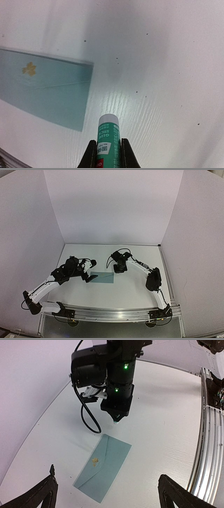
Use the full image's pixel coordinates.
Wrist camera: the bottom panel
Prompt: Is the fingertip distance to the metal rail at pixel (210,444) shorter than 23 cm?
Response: Nope.

